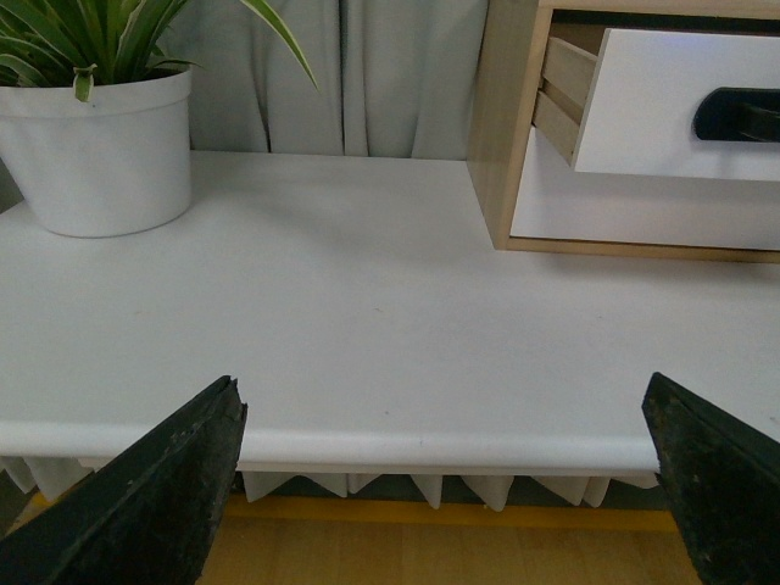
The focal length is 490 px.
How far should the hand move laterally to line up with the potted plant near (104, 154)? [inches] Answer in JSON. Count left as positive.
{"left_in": 9.6}
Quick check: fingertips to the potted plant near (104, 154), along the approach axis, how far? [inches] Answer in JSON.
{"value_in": 12.8}
